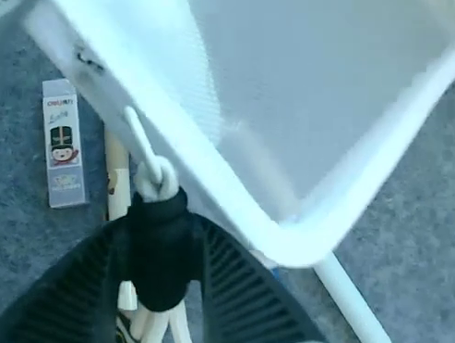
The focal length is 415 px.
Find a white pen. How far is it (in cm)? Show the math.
Location: (351, 306)
Opposite edges: (348, 323), (370, 309)
Apparent size = √((370 − 348)² + (323 − 309)²) = 26 px
Actual size ≈ 1.2 cm
Depth = focal length × actual size / apparent size = 415 × 1.2 / 26 = 19.2 cm
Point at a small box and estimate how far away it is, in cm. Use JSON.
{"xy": [64, 156], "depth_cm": 19.7}
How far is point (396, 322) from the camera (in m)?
0.205
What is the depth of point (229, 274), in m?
0.099
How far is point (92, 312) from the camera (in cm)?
8.8
